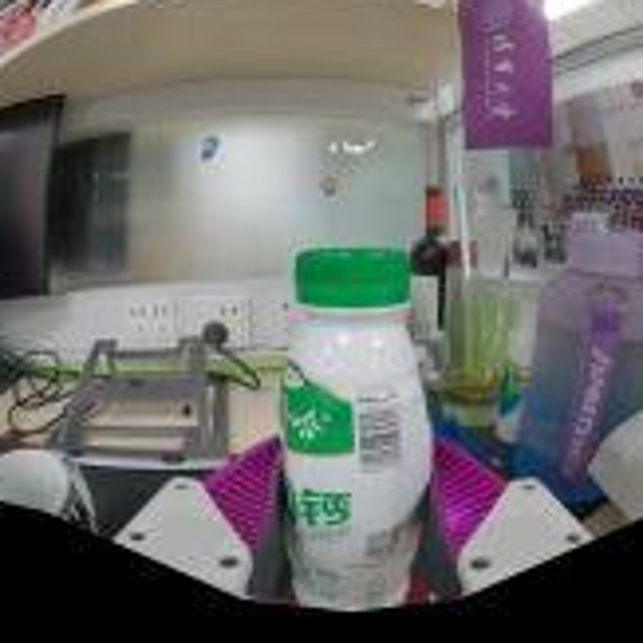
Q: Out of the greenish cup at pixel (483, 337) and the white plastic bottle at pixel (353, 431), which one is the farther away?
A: Between the greenish cup at pixel (483, 337) and the white plastic bottle at pixel (353, 431), the one lying at greater depth is the greenish cup.
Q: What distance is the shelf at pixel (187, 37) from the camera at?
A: The estimated depth of the shelf at pixel (187, 37) from the camera is 28.9 cm.
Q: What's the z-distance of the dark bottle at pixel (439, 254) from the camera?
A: Seen from the camera, the dark bottle at pixel (439, 254) lies at a depth of 48.4 cm.
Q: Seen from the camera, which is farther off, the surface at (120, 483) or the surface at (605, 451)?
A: When the surface at (120, 483) and the surface at (605, 451) are compared by camera distance, the farther is the surface at (120, 483).
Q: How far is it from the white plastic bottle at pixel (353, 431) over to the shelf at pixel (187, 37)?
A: Taking depth into account, the white plastic bottle at pixel (353, 431) and the shelf at pixel (187, 37) are 46.5 cm apart.
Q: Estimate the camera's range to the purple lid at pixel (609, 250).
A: Seen from the camera, the purple lid at pixel (609, 250) lies at a depth of 16.6 cm.
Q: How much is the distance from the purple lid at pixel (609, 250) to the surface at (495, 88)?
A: From the purple lid at pixel (609, 250) to the surface at (495, 88) it is 18.5 cm.
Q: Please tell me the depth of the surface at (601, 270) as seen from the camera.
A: The range from the camera to the surface at (601, 270) is 17.2 cm.
